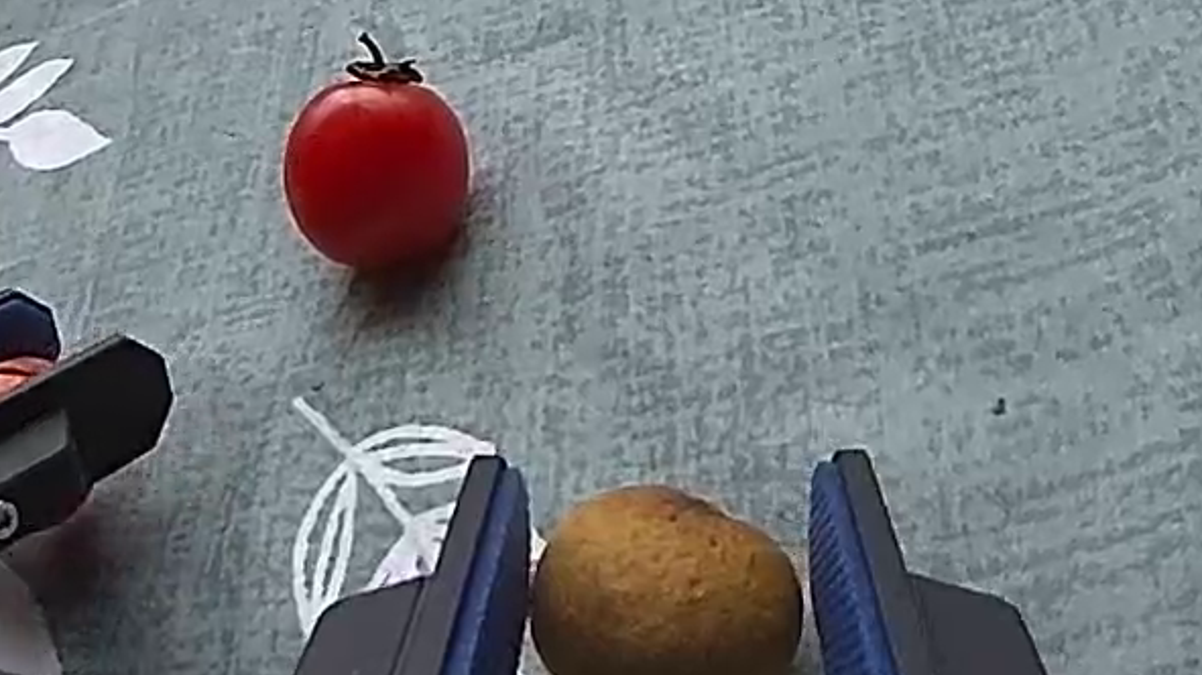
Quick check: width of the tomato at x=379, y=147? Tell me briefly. Best guess: 1.2 inches.
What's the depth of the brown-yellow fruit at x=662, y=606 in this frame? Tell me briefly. It's roughly 4.4 inches from the lens.
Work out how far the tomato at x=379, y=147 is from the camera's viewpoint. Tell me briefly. Somewhere near 7.1 inches.
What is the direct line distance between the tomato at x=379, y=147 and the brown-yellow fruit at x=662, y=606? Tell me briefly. 3.6 inches
